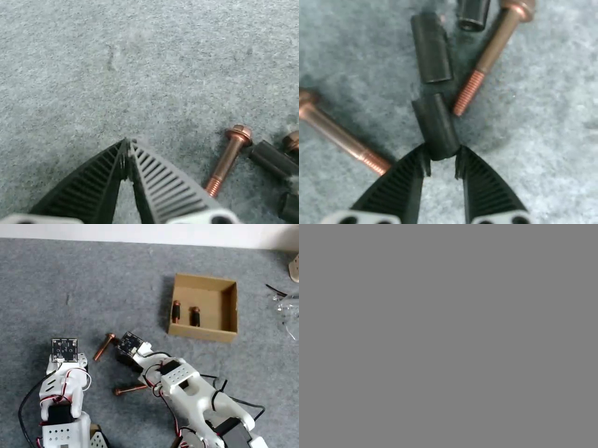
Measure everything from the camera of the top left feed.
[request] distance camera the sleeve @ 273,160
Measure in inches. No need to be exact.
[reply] 7 inches
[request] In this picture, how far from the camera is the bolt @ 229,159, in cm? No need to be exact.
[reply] 18 centimeters
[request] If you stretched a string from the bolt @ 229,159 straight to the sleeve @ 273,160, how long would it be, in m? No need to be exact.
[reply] 0.03 meters
